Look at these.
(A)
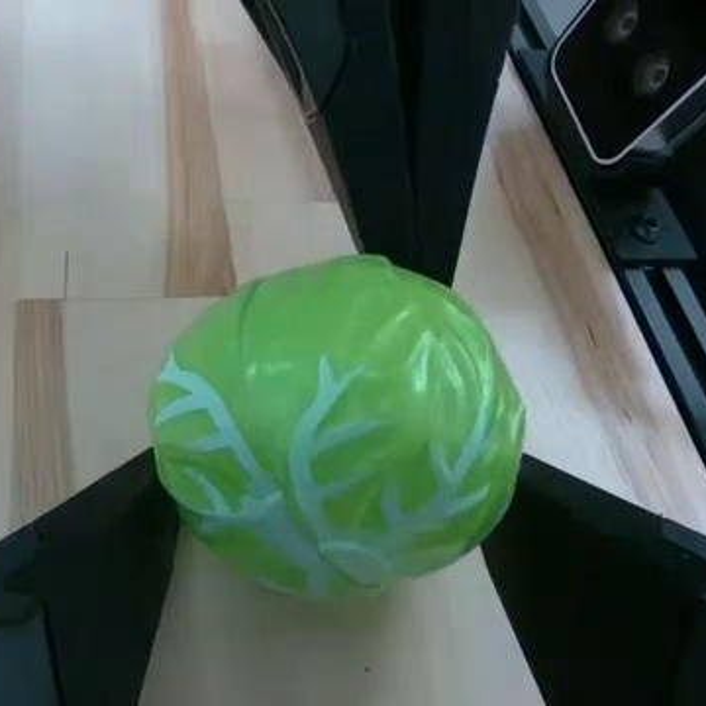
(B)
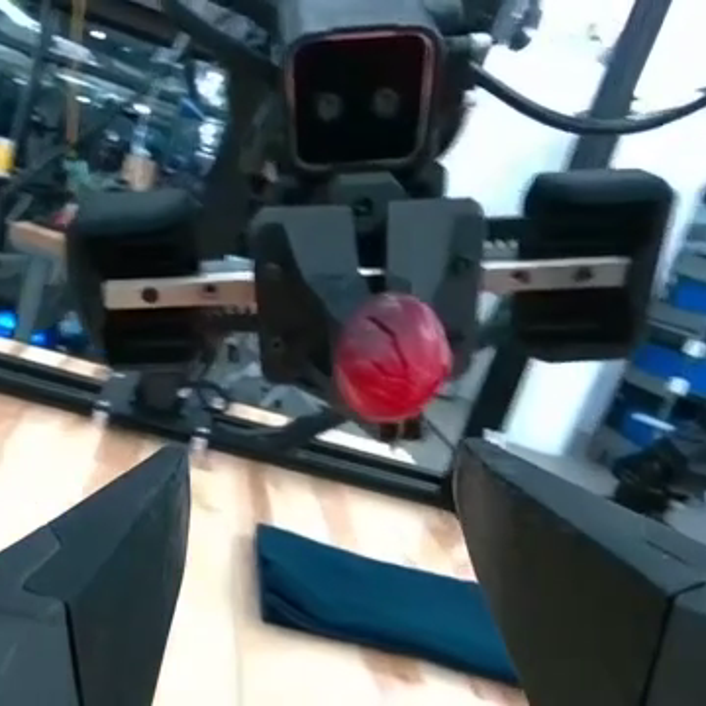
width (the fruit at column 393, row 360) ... 24mm.
